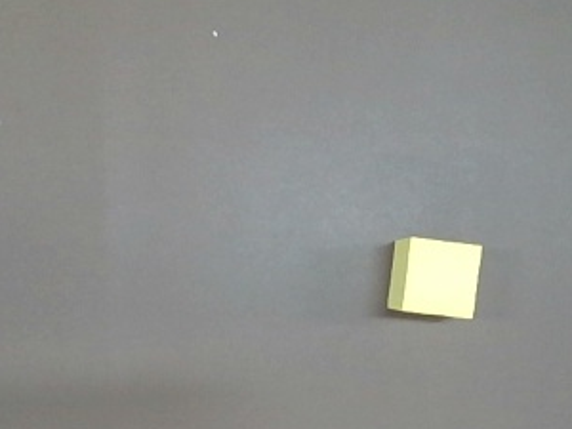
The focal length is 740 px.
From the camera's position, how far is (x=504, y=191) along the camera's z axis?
0.683m

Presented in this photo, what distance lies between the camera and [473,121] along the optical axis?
0.685m

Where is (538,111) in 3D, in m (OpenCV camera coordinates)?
(0.226, -0.091, 0.690)

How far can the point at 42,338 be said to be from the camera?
0.645 meters

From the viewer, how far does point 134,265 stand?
0.655 meters

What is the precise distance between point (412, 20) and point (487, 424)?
37.1cm

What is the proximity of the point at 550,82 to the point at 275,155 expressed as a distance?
25.5cm

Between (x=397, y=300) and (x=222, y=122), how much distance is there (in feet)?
0.721

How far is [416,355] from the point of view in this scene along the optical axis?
0.668 meters

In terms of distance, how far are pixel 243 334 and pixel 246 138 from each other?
0.176 metres

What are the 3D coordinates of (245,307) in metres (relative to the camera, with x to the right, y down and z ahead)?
(-0.037, 0.084, 0.660)

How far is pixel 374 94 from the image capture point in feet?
2.233

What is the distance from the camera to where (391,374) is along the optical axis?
0.665 m

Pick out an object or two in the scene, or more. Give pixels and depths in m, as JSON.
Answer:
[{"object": "loose yellow block", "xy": [435, 277], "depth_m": 0.613}]

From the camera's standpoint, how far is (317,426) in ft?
2.155
